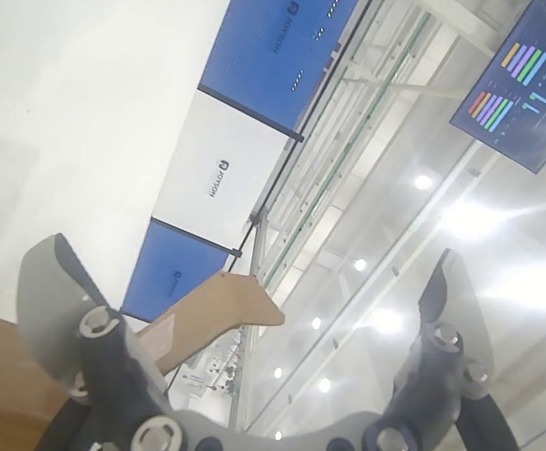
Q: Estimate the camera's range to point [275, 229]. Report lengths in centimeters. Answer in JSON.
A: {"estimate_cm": 618.5}
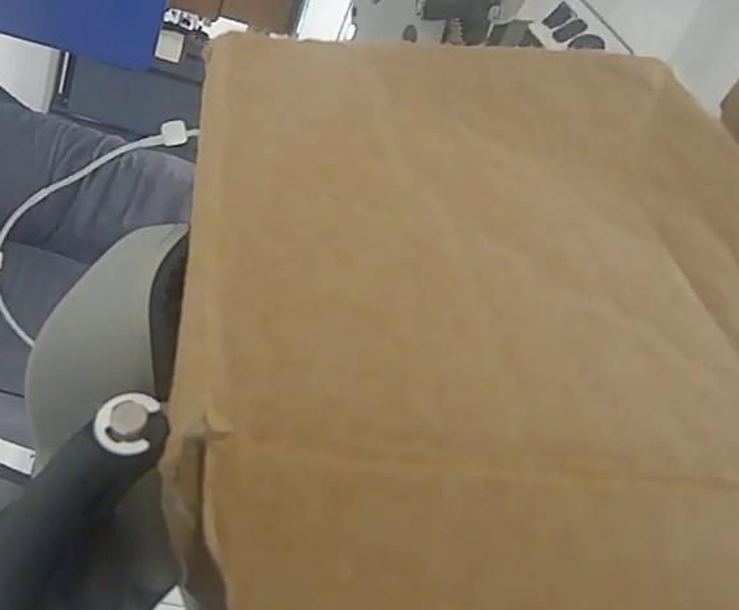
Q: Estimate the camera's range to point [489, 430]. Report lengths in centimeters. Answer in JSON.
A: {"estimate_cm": 7.8}
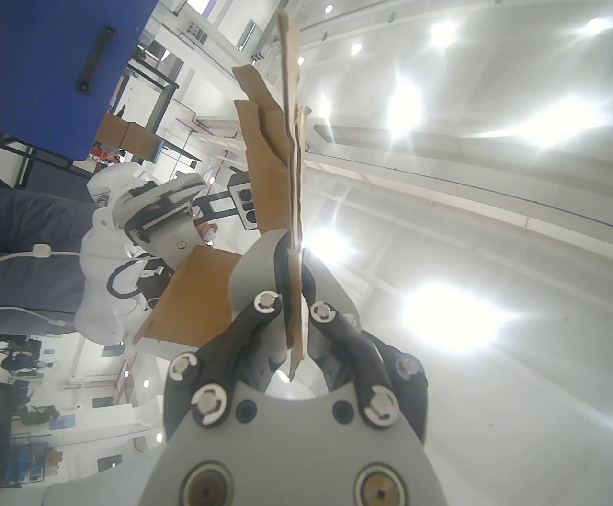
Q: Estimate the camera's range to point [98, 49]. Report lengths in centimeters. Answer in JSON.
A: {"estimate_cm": 39.9}
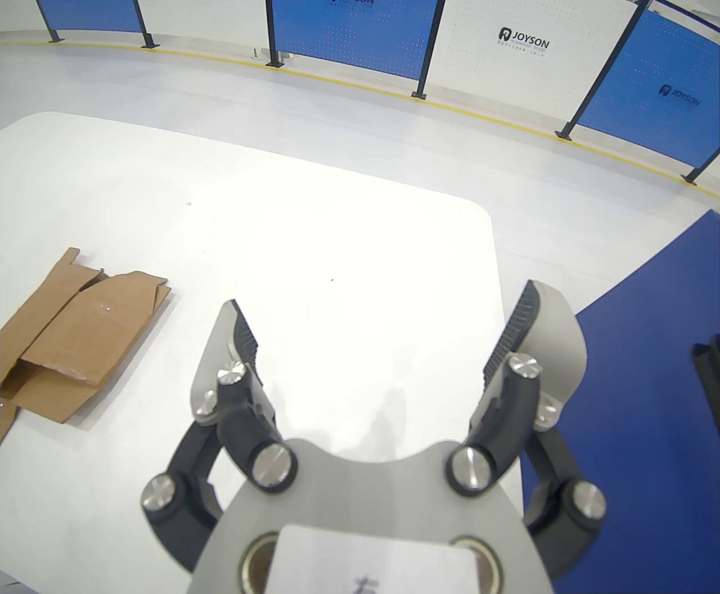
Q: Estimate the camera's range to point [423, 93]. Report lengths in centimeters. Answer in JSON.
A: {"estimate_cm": 267.8}
